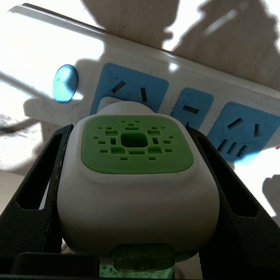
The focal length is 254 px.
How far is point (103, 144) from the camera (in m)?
0.084
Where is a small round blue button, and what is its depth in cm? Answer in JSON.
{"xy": [64, 78], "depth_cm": 13.3}
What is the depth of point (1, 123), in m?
0.163
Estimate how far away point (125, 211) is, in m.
0.071
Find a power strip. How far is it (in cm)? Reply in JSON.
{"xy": [199, 93], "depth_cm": 12.7}
